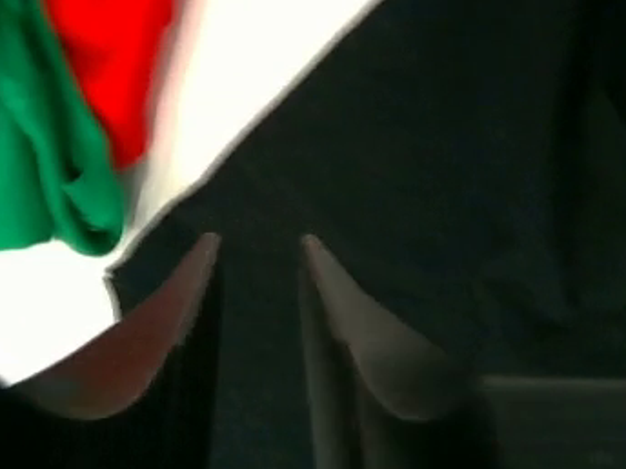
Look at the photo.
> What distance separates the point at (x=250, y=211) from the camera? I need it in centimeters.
27.5 centimeters.
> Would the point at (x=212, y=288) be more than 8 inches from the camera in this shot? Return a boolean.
False
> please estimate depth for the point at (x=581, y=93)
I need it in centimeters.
20.8 centimeters.
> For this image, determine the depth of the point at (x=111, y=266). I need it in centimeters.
32.1 centimeters.
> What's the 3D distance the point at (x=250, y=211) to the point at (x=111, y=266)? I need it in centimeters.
8.4 centimeters.
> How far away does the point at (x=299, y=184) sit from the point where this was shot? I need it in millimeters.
263 millimeters.
